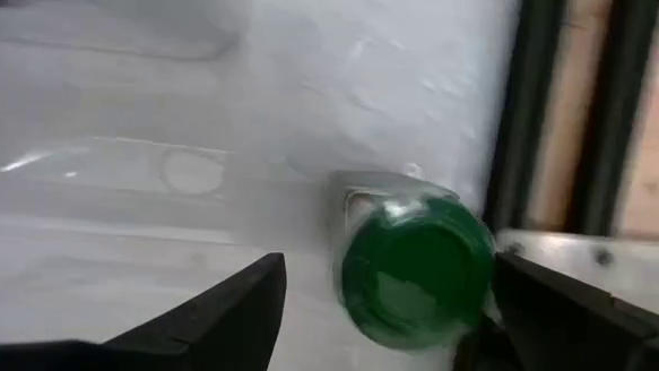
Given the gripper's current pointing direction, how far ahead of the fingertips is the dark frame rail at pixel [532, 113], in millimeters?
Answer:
About 109 mm.
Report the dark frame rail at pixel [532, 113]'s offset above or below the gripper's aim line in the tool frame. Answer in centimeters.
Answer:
3.3 cm up.
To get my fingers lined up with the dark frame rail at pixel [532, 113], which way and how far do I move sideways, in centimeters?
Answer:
8.4 cm to the right.
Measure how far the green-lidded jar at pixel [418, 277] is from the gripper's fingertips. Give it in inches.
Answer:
About 0.4 in.
